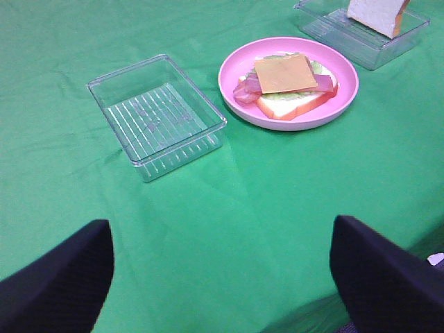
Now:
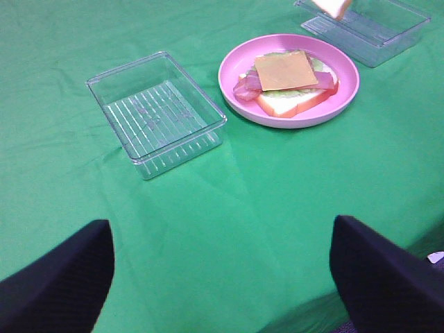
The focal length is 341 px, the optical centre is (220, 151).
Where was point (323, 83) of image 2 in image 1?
[323, 86]
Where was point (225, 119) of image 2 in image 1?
[225, 122]
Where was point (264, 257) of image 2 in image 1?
[264, 258]
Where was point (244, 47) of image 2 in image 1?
[244, 50]
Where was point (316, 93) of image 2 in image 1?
[316, 95]
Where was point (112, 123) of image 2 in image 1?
[112, 126]
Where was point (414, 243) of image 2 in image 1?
[415, 244]
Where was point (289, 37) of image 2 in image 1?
[289, 40]
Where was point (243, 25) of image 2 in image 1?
[243, 28]
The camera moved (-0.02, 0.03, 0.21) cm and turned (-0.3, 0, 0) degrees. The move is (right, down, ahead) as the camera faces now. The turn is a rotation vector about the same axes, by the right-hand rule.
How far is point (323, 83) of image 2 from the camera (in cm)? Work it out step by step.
In image 1: (323, 86)
Lens distortion: small
Corrected for the turn = (323, 86) rotated by (0.3, 0, 0) degrees = (323, 84)
Parallax in y = 84 - 83 = 1 px, too small to triangulate
Depth ~ 50.0 cm
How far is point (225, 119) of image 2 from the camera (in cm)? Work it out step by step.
In image 1: (225, 122)
Lens distortion: small
Corrected for the turn = (225, 122) rotated by (0.3, 0, 0) degrees = (225, 120)
Parallax in y = 120 - 119 = 1 px, too small to triangulate
Depth ~ 44.1 cm
